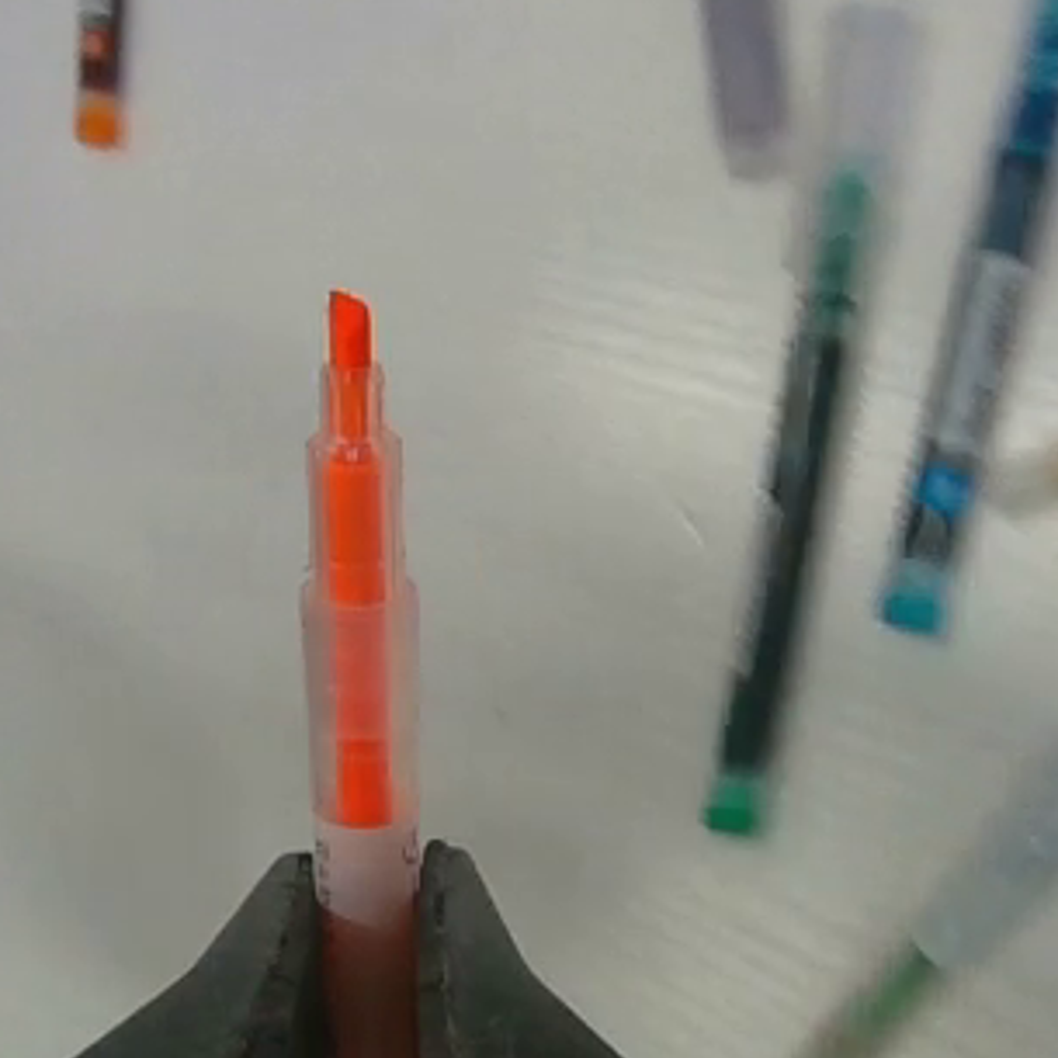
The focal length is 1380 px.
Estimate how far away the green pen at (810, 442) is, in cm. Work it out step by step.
True size ≈ 14.3 cm
Endpoints: (749, 833), (880, 4)
Size in pixels = √((880 - 749)² + (833 - 4)²) = 839 px
Distance = focal length × true size / size in pixels = 1380 × 14.3 / 839 = 23.5 cm
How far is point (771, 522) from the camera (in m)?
0.239
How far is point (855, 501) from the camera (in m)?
0.231
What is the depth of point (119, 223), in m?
0.326
